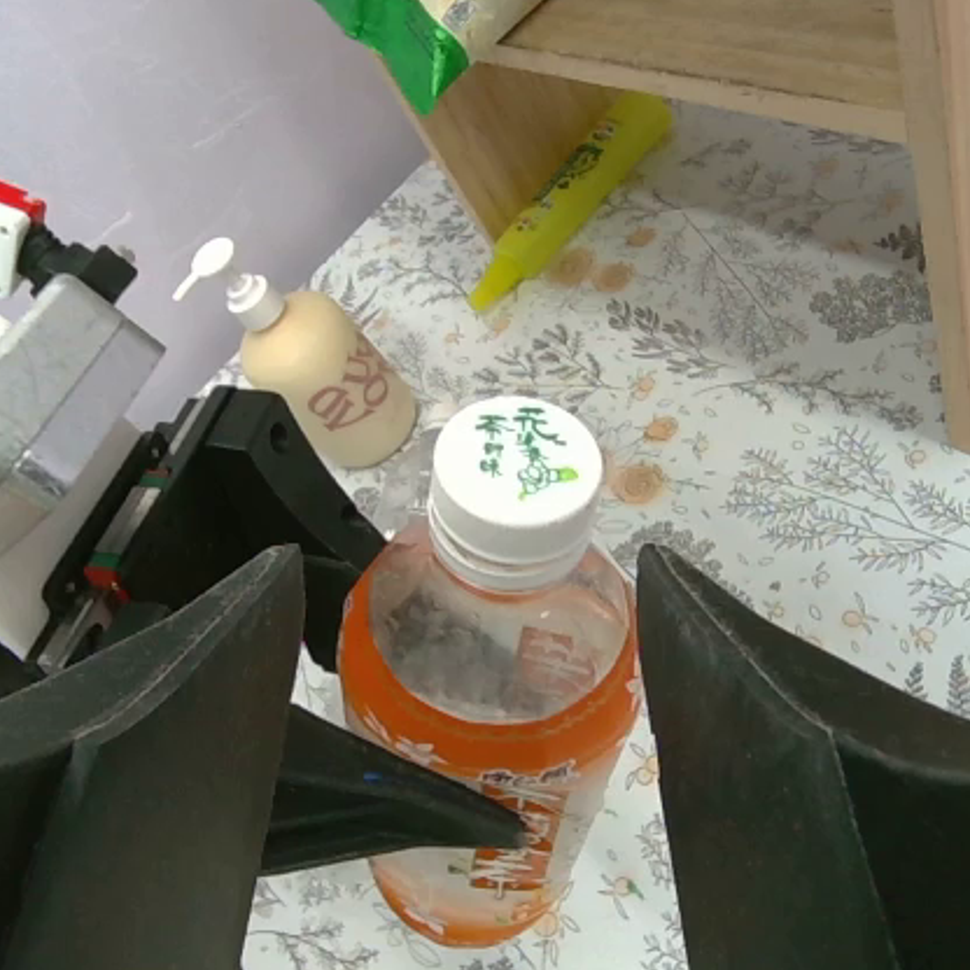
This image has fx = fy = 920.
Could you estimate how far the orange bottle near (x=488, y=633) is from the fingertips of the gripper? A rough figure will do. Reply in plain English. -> Distance from the claw tips to the orange bottle near (x=488, y=633) is estimated at 34 millimetres.
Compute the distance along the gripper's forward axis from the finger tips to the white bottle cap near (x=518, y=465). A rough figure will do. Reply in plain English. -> Along the tool axis, the white bottle cap near (x=518, y=465) sits beyond the tool tip by 17 millimetres.
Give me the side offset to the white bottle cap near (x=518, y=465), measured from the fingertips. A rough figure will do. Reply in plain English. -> In the left-right direction, the white bottle cap near (x=518, y=465) is displaced from the claw by 8 millimetres to the right.
